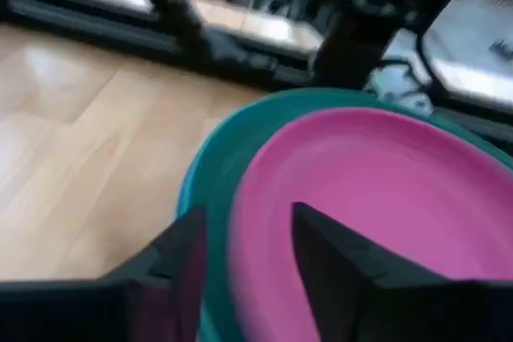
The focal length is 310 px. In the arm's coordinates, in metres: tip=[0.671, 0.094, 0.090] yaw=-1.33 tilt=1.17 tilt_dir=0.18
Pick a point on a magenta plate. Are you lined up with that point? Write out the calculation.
Magenta plate: pixel (370, 190)
Going straight down, the gripper lands at: (225, 286)
Gap right in the picture ≈ 0.096 m
Gap up in the picture ≈ 0.071 m
Picture right, in the arm's axes = (cos(yaw), sin(yaw)) = (cos(-1.33), sin(-1.33)) = (0.238, -0.971)
Picture up, in the arm's axes = (-sin(yaw), cos(yaw)) = (0.971, 0.238)
Move = gap right × picture right + gap up × picture up = 0.096 × (0.238, -0.971) + 0.071 × (0.971, 0.238) = (0.092, -0.076) m
Target = tip + move = (0.671, 0.094) + (0.092, -0.076) = (0.763, 0.018) m
Length of the move = √(0.092² + (-0.076)²) = 0.119 m
Lined up (within 0.02 m)? 0.119 ≥ 0.02, so no
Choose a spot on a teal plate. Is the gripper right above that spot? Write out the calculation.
Teal plate: pixel (227, 162)
Going straight down, the gripper lands at: (225, 286)
Gap right in the picture ≈ -0.001 m
Gap up in the picture ≈ 0.068 m
Picture right, in the arm's axes = (cos(yaw), sin(yaw)) = (cos(-1.33), sin(-1.33)) = (0.238, -0.971)
Picture up, in the arm's axes = (-sin(yaw), cos(yaw)) = (0.971, 0.238)
Move = gap right × picture right + gap up × picture up = -0.001 × (0.238, -0.971) + 0.068 × (0.971, 0.238) = (0.066, 0.017) m
Target = tip + move = (0.671, 0.094) + (0.066, 0.017) = (0.737, 0.111) m
Length of the move = √(0.066² + 0.017²) = 0.068 m
Lined up (within 0.02 m)? 0.068 ≥ 0.02, so no
